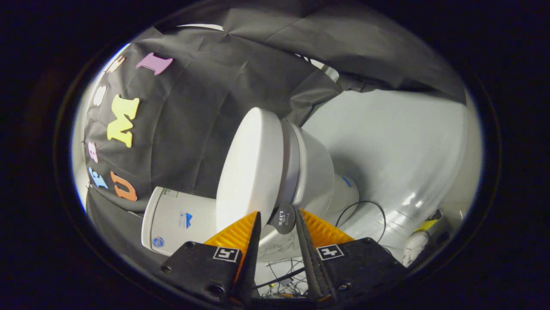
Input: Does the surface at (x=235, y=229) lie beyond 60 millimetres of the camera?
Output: yes
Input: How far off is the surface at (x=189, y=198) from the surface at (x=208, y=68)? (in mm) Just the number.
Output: 959
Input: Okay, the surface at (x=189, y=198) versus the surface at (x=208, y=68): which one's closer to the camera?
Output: surface at (x=189, y=198)
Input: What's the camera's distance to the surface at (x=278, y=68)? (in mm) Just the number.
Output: 767
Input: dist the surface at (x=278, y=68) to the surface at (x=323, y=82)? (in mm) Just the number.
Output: 342
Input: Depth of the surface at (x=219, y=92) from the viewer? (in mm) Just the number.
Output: 835
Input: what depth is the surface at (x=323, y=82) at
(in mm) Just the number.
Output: 834
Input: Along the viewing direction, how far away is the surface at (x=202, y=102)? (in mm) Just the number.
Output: 802
